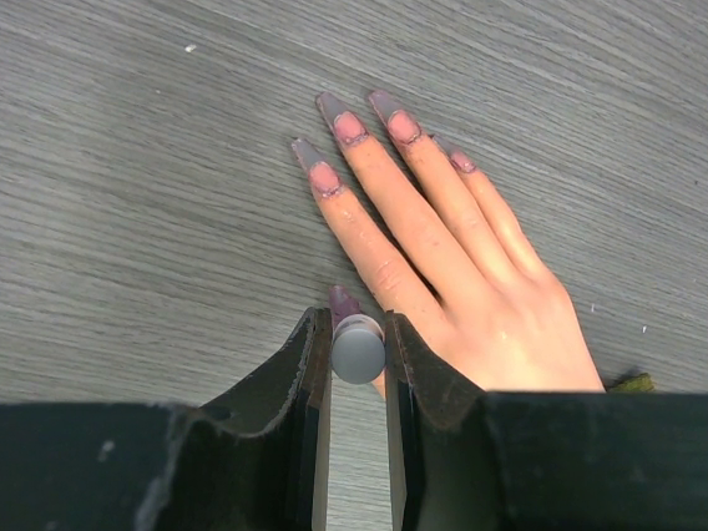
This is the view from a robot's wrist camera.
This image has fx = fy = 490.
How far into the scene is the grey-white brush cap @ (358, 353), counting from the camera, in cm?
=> 14.2 cm, roughly.
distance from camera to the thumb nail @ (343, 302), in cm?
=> Around 18.6 cm.
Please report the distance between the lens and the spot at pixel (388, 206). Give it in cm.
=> Its depth is about 17.7 cm.
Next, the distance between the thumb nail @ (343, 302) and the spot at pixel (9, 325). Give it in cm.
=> Straight line: 11.7 cm.
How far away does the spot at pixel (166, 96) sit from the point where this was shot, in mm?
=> Roughly 171 mm.
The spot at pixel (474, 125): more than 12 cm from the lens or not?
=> Yes.
